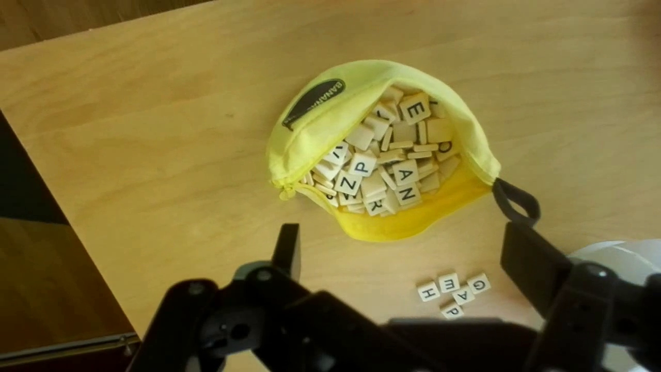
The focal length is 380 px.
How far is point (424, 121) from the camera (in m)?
0.294
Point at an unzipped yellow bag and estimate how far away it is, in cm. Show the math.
Pixel: (305, 139)
Edges: (282, 199), (465, 102)
Size in the image = √((465 - 282)² + (199 - 102)²) = 207 px
Actual size ≈ 14.8 cm
Depth = focal length × actual size / size in the image = 380 × 14.8 / 207 = 27.2 cm
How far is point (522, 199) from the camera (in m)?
0.258
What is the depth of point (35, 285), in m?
1.274
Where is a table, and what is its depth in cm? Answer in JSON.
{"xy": [155, 155], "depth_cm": 31.6}
